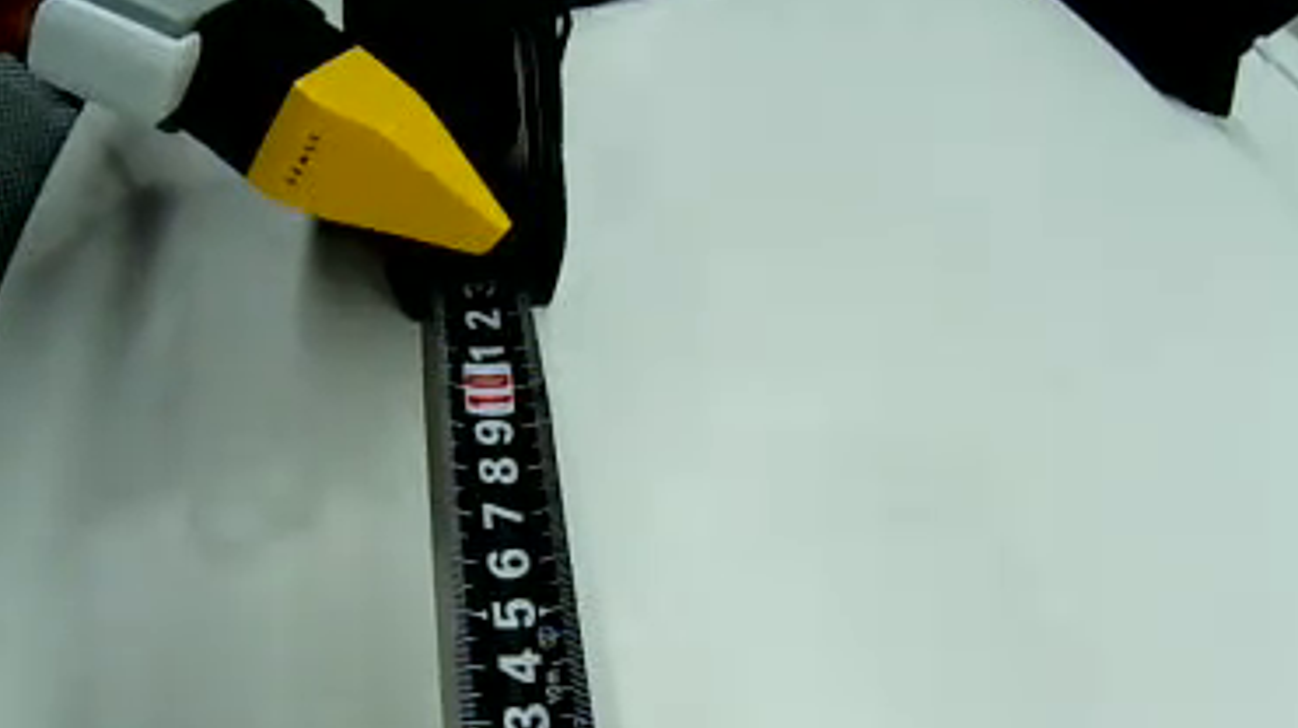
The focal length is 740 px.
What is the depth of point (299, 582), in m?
0.149
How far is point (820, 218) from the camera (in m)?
0.191
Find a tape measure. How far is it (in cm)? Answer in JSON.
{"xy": [523, 719], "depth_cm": 11.4}
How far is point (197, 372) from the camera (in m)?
0.175
